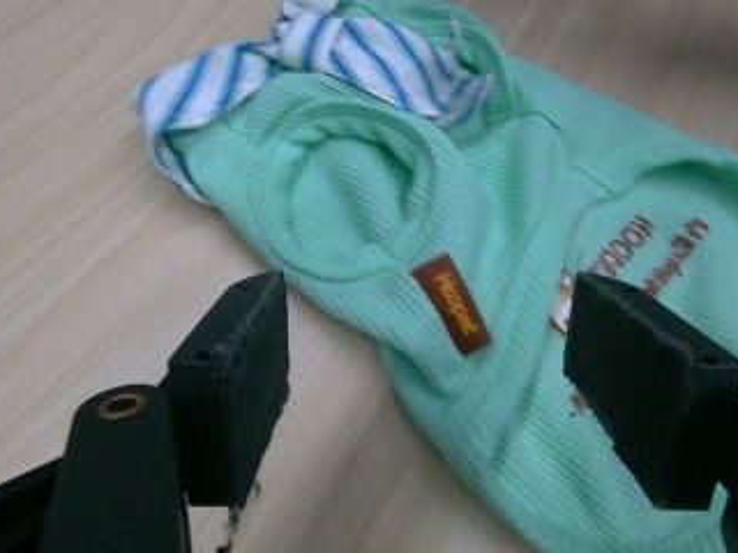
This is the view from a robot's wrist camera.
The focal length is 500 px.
[INFO] pixel column 70, row 369 → the garment at pixel column 540, row 197 length (centimetres): 16.4
[INFO] depth offset pixel column 729, row 125 relative to pixel column 303, row 190 (centimetres): 4.2
[INFO] measured depth of the orange tag at pixel column 450, row 302 (centimetres): 14.9
[INFO] depth reading for the garment at pixel column 540, row 197 (centimetres): 17.4
[INFO] d(pixel column 374, row 512, the orange tag at pixel column 450, row 302) (centimetres): 6.5
[INFO] pixel column 669, row 475 or pixel column 374, row 512 farther away: pixel column 374, row 512
[INFO] depth at pixel column 70, row 369 (centimetres): 15.7
